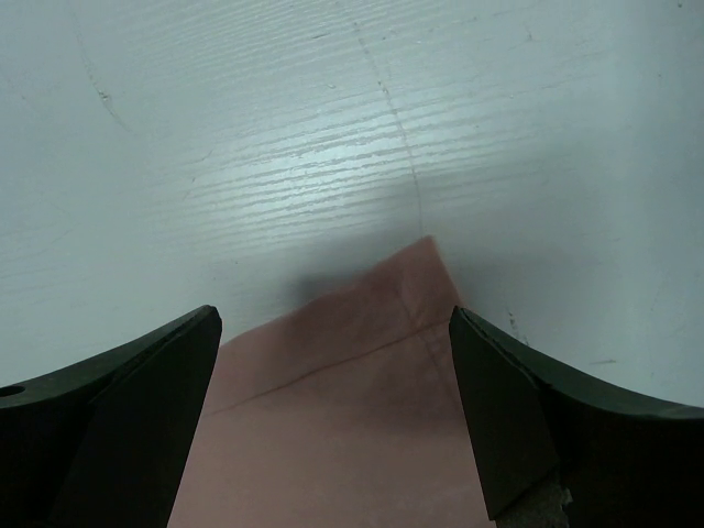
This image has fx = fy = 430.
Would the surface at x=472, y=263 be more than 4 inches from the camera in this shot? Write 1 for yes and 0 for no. 1
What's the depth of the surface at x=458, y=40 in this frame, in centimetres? 17.7 centimetres
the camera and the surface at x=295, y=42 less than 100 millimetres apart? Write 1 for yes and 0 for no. 0
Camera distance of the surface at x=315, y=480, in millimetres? 221 millimetres
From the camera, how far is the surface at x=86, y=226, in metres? 0.208 metres
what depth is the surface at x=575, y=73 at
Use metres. 0.175 metres
